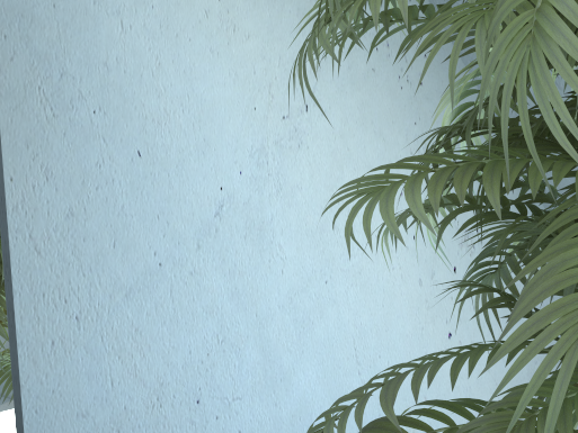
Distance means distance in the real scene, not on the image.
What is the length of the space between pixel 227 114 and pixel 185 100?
109 mm

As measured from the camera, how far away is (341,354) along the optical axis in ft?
7.62

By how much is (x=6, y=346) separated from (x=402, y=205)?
3.48 feet

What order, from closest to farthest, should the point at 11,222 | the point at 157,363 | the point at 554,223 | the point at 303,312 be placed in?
the point at 554,223 < the point at 11,222 < the point at 157,363 < the point at 303,312

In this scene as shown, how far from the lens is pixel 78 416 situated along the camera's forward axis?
6.15ft

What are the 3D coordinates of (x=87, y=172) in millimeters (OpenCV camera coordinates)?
(-383, -83, 1882)

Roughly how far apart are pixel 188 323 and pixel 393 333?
61 centimetres

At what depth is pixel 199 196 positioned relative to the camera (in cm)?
206

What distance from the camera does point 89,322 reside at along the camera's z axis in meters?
1.89

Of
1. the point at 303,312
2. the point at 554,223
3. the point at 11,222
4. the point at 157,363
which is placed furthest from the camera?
the point at 303,312

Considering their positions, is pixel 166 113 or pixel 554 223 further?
pixel 166 113

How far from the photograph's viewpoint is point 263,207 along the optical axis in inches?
85.2

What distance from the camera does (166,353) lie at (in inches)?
78.9

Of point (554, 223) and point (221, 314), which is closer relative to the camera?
point (554, 223)

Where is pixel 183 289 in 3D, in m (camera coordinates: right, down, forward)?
(-0.21, 0.15, 2.03)

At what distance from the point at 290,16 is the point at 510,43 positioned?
4.72ft

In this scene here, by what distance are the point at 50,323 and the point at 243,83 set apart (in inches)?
26.0

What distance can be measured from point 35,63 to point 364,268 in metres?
0.94

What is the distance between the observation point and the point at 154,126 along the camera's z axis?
198 centimetres

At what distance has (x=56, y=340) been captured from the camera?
1843mm

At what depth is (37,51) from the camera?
1.81 m

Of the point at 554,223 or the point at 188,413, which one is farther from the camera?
the point at 188,413

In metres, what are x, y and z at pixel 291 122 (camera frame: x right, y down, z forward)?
(0.00, -0.21, 2.22)
